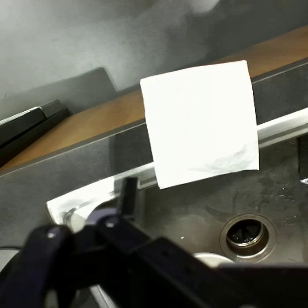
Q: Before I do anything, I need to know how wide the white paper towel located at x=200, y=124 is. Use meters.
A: 0.144 m
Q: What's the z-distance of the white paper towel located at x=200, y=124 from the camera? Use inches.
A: 17.0 in
